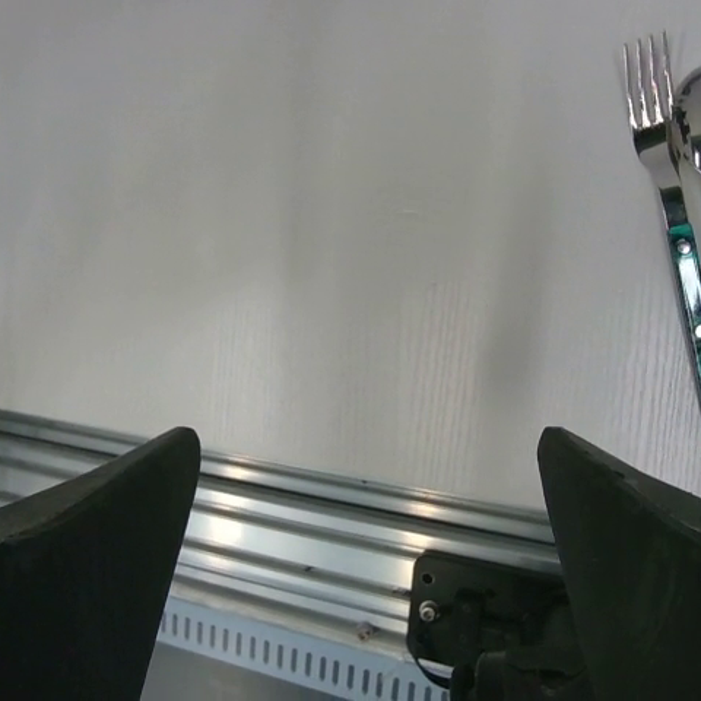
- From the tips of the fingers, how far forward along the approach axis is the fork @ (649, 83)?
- It's 23.2 cm.
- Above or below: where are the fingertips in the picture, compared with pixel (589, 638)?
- In the picture, the fingertips are above pixel (589, 638).
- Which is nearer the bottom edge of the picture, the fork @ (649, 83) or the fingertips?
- The fingertips are closer to the bottom edge than the fork @ (649, 83).
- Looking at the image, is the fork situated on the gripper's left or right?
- Easy: right.
